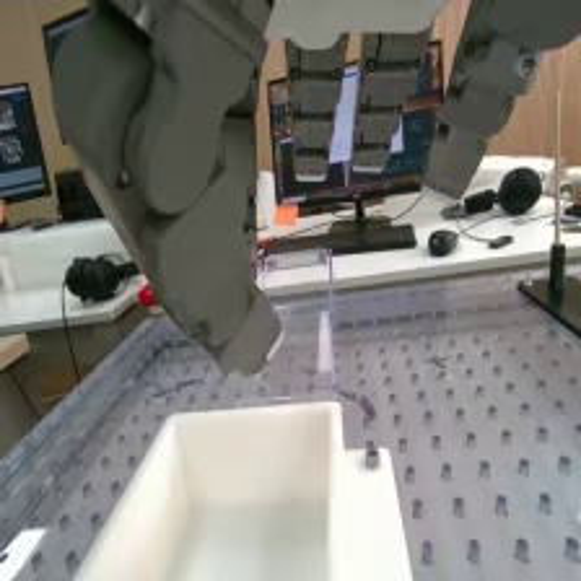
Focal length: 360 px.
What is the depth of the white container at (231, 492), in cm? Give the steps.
Actual size ≈ 15.3 cm
Edges: (125, 492), (395, 492)
Size in the image = 395 − 125 = 270 px
Distance from the camera = focal length × actual size ÷ size in the image = 360 × 15.3 ÷ 270 = 20.4 cm
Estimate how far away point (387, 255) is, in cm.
90.0
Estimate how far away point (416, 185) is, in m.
1.08
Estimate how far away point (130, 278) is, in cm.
105.3
